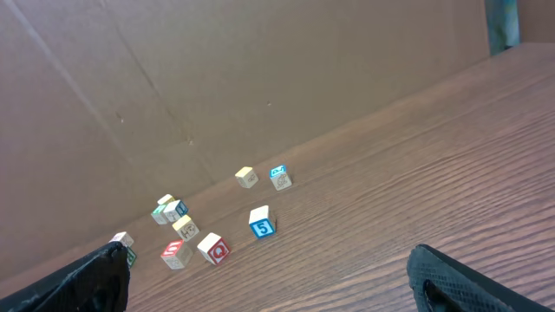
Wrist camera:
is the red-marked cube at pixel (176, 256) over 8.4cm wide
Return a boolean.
False
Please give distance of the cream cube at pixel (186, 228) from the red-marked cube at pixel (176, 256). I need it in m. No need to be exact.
0.07
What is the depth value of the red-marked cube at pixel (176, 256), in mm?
422
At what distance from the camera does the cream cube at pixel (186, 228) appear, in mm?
489
